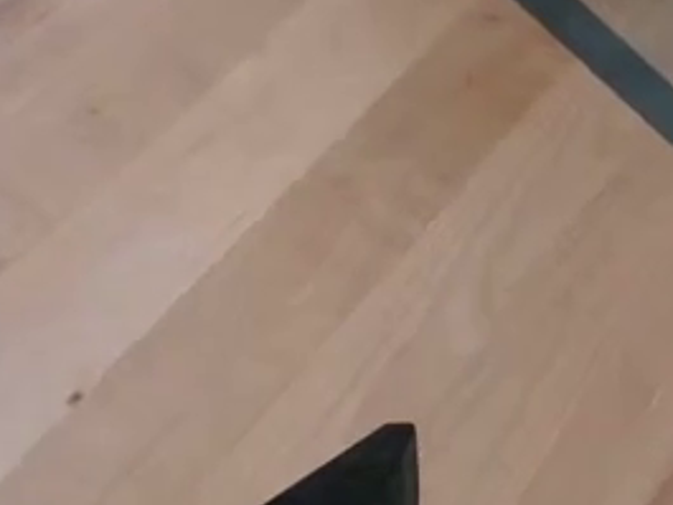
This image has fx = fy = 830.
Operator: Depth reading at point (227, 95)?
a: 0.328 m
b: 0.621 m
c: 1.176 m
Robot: a
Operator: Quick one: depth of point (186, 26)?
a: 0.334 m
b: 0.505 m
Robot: a
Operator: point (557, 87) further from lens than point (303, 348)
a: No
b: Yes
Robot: b
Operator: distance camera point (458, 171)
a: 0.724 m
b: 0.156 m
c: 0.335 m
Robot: c
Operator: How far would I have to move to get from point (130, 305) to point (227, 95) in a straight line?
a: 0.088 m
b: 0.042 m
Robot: a
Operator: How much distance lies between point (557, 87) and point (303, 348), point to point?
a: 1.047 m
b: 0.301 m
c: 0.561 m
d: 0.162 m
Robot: d
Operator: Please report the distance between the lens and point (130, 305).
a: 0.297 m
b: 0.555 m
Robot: a
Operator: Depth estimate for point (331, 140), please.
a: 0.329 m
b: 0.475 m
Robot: a
